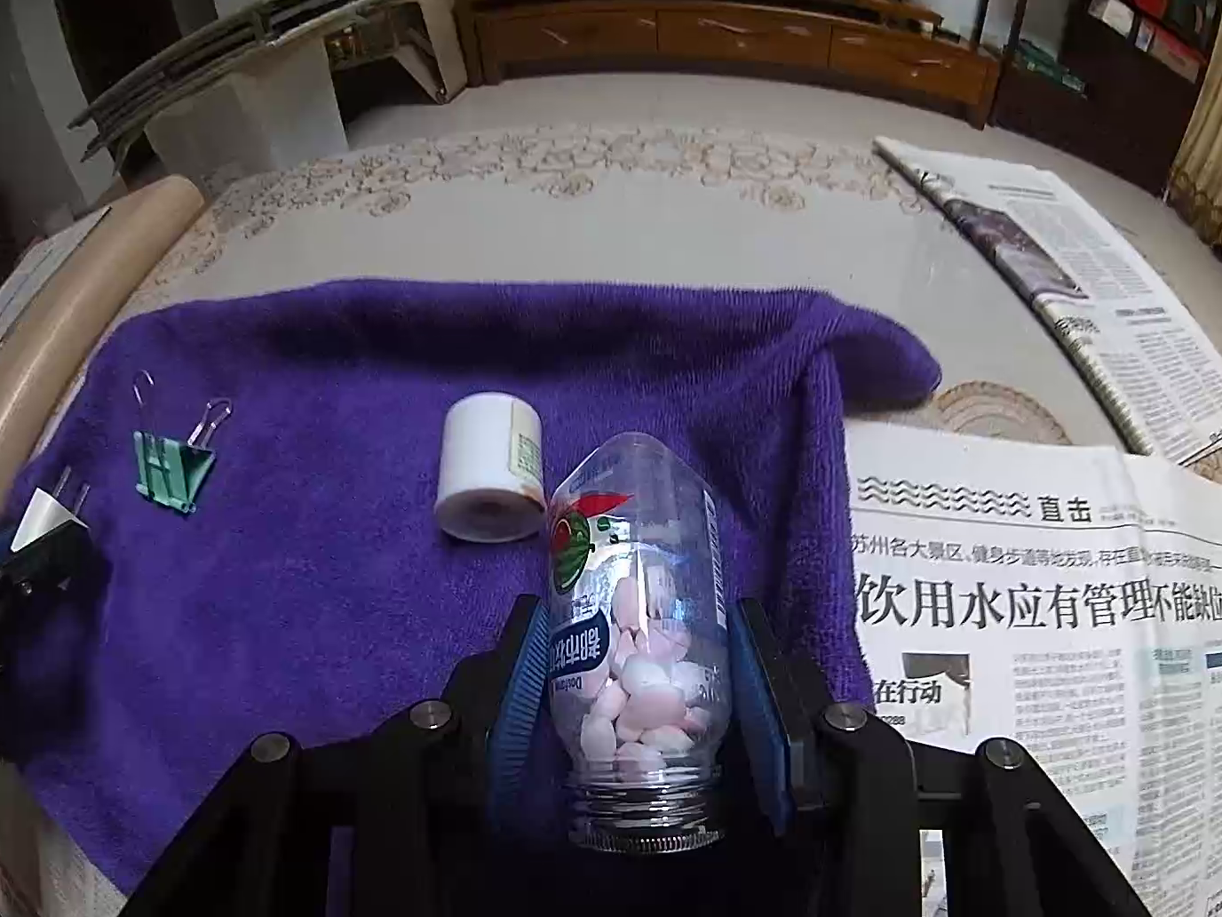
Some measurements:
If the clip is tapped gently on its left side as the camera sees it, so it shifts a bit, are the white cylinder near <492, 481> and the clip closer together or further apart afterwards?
closer together
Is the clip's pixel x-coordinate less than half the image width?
yes
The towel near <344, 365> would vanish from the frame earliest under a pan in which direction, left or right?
right
